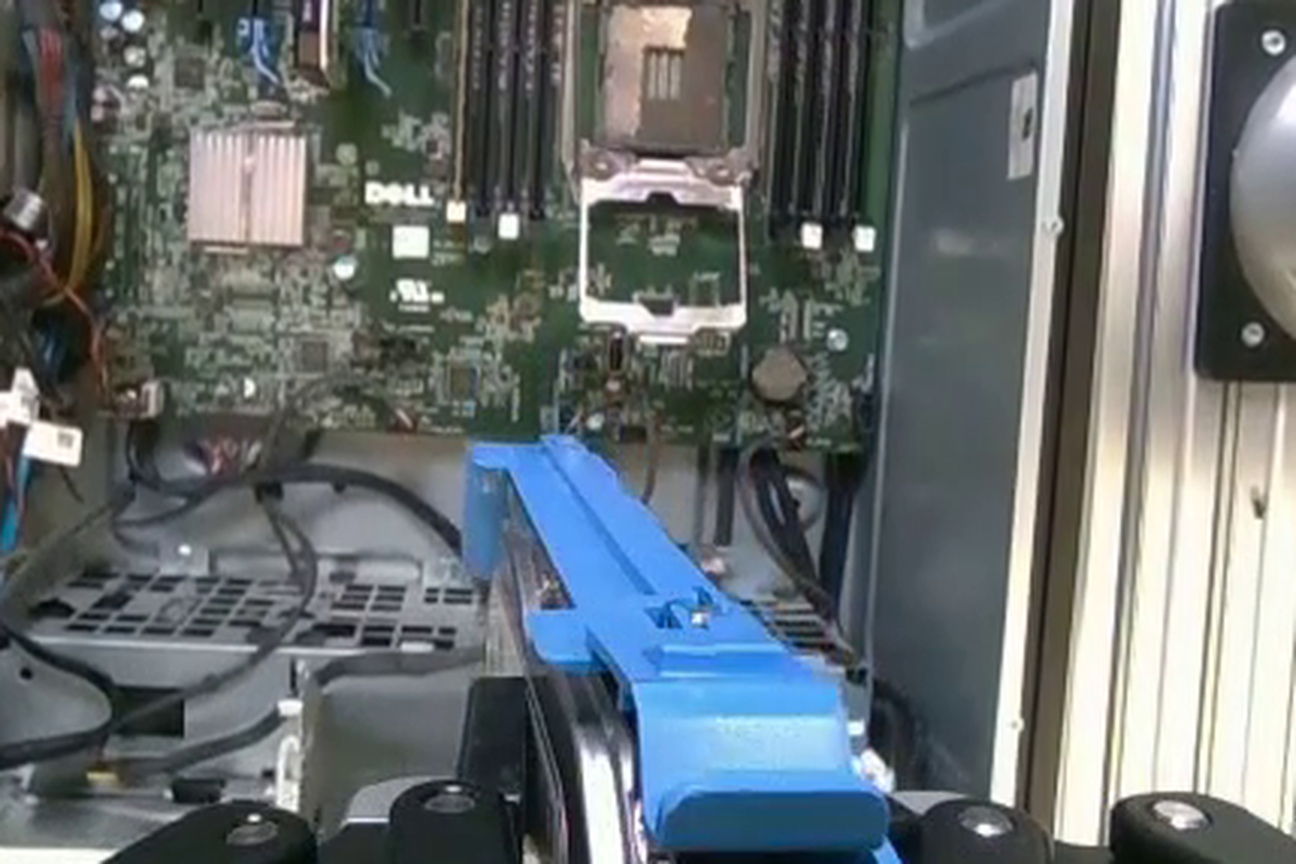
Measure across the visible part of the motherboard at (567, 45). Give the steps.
True size ≈ 30.9 cm
Edges: (95, 27), (892, 58)
Size in the image = √((892 - 95)² + (58 - 27)²) = 798 px
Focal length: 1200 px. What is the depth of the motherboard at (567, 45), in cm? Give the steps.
Depth = focal length × true size / size in the image = 1200 × 30.9 / 798 = 46.5 cm
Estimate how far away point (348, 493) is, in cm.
49.1
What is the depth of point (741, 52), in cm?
46.9
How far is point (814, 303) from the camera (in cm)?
48.2
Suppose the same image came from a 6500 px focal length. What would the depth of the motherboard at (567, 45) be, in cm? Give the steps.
Depth = focal length × true size / size in the image = 6500 × 30.9 / 798 = 251.7 cm
